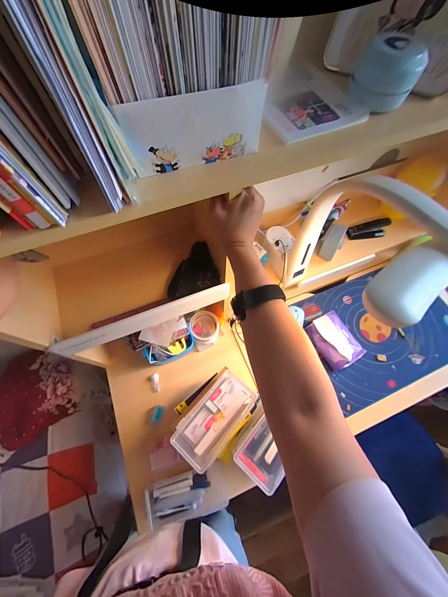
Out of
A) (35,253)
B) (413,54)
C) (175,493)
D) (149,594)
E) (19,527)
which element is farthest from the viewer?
(19,527)

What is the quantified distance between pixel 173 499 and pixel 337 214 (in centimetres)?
88.6

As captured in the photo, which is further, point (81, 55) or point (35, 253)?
point (35, 253)

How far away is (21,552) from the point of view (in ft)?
2.32

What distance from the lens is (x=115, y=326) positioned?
502 mm

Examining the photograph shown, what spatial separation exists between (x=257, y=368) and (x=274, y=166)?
25.6cm

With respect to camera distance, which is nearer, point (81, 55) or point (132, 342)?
point (81, 55)

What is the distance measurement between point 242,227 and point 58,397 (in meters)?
0.91

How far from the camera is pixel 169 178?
27.9 centimetres

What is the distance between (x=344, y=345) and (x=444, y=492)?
0.99 m

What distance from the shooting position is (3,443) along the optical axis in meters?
0.80

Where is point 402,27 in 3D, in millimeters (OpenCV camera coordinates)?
(248, -378, 322)

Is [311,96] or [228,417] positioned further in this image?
[228,417]

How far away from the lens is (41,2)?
0.15 meters

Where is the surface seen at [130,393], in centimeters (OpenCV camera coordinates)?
(-28.3, 28.9, 70.0)

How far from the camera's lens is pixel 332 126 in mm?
312

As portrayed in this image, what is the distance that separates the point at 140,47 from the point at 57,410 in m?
1.04

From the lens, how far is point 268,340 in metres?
0.28

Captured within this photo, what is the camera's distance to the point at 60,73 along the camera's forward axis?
0.18 meters

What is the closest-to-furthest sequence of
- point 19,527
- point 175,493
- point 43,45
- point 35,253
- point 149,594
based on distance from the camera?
point 43,45, point 149,594, point 35,253, point 175,493, point 19,527

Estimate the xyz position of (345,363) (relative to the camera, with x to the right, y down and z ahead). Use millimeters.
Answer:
(350, 188, 667)

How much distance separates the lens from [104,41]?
0.17 m
